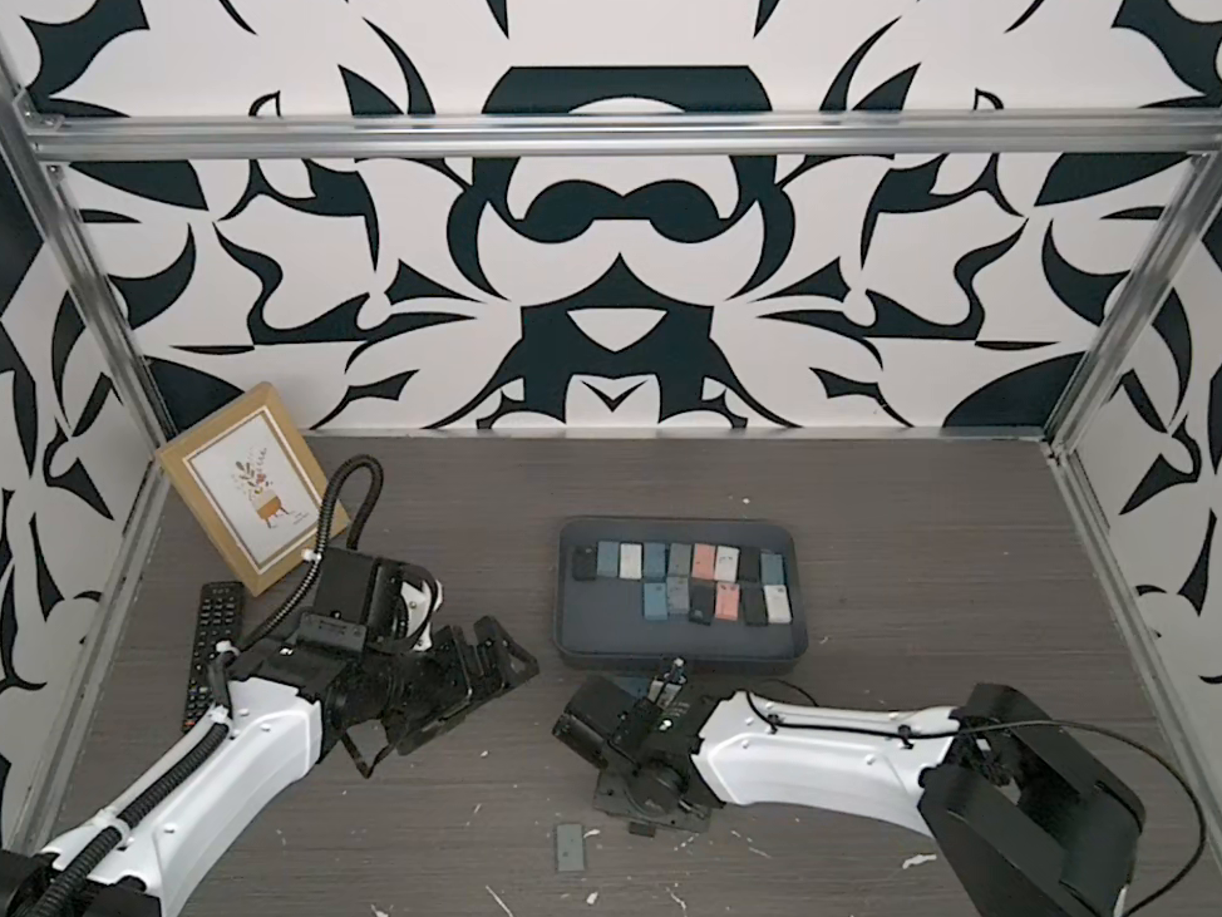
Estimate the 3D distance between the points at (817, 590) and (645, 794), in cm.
49.1
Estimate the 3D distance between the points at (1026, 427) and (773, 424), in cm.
34.2
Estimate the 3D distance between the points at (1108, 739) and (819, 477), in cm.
74.5
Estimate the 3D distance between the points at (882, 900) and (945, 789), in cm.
43.0
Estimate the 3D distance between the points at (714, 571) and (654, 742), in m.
0.428
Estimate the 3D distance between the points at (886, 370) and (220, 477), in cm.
80.9
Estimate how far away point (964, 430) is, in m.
1.273
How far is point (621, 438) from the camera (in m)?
1.242
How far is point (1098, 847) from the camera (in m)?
0.504
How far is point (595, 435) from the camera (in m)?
1.240
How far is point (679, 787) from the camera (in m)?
0.662
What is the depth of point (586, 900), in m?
0.864
